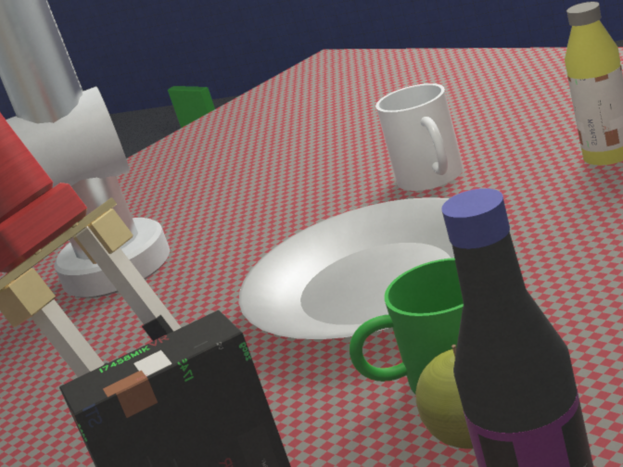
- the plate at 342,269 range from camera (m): 0.99
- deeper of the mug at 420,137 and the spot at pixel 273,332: mug at 420,137
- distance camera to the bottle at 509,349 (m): 0.51
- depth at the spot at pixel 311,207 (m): 1.16
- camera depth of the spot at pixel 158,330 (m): 0.70
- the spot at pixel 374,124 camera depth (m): 1.35
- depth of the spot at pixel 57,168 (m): 1.05
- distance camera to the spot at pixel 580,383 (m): 0.74
